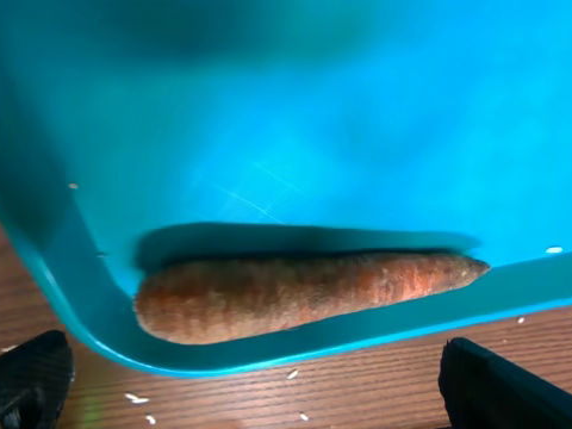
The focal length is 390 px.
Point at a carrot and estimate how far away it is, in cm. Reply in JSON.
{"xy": [305, 292], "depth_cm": 12.5}
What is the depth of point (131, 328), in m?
0.142
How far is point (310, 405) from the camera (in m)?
0.205
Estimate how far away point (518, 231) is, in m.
0.149
